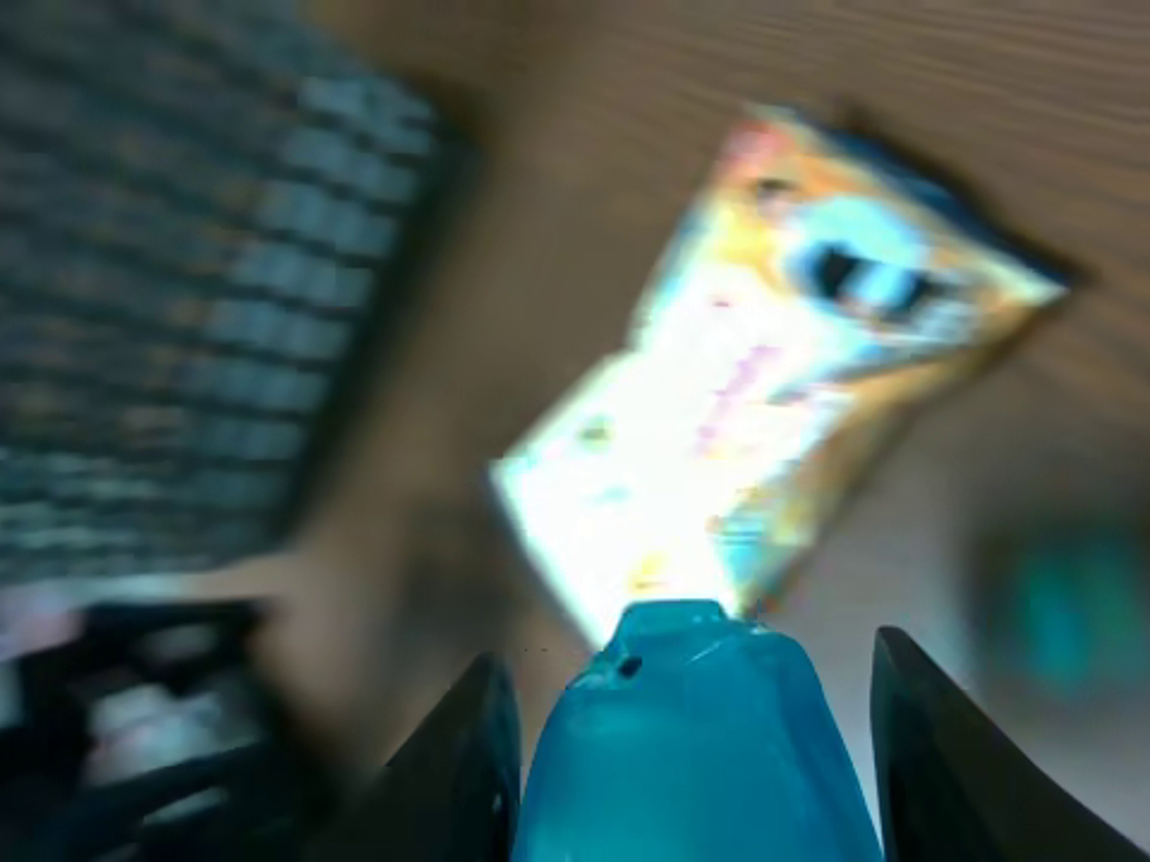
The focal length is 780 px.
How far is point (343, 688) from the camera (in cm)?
47.7
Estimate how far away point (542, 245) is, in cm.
43.6
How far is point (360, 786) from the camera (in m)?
0.445
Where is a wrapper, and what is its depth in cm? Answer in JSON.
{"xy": [837, 290], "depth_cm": 25.8}
